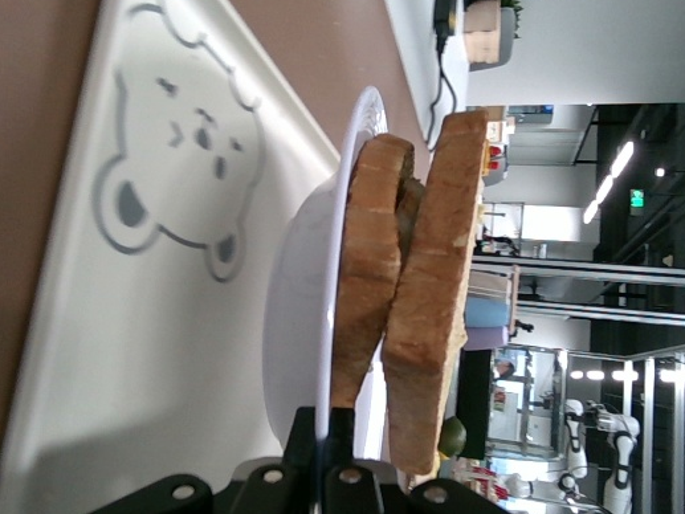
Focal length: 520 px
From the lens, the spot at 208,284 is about 24.4 cm away.
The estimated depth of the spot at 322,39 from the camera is 36.9 cm.
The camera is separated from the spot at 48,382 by 16.0 cm.
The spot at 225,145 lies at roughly 25.1 cm from the camera.
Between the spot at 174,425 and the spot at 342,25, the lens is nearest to the spot at 174,425.
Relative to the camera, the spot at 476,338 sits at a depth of 130.5 cm.
